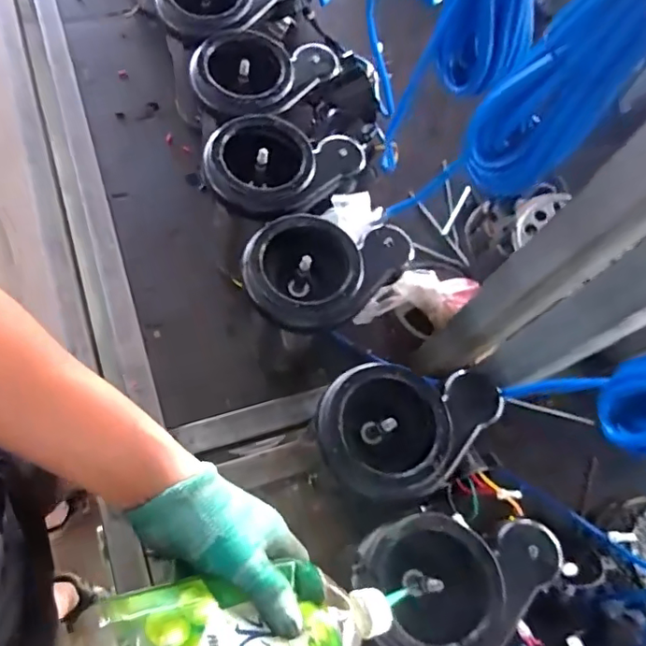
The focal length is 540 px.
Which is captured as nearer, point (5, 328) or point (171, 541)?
point (5, 328)

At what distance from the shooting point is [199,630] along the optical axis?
11.82 inches

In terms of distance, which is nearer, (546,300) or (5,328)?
(5,328)

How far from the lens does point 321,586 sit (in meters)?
0.367

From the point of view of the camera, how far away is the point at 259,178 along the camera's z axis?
583mm

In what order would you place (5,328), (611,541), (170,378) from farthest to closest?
(170,378)
(611,541)
(5,328)

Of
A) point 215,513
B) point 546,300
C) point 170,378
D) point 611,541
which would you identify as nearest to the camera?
point 215,513

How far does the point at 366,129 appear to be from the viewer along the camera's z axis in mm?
732

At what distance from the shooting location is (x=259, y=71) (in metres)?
0.621

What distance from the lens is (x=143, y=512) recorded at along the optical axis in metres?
0.343

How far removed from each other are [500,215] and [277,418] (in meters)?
0.362

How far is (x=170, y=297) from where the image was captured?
74.2cm

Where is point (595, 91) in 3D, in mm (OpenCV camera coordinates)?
(150, -130, 342)

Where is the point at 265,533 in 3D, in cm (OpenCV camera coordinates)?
(-4.2, 14.5, 35.8)

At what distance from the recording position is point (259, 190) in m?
0.553

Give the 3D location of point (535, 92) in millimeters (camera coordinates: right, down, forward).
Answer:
(120, -134, 349)

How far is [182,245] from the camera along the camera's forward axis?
747 mm

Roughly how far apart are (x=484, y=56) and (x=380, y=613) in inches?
16.03

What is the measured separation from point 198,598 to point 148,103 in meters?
0.740

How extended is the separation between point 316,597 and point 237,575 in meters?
0.071

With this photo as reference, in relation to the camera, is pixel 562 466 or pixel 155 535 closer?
pixel 155 535

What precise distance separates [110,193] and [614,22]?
2.030ft

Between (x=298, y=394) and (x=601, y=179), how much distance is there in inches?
15.41
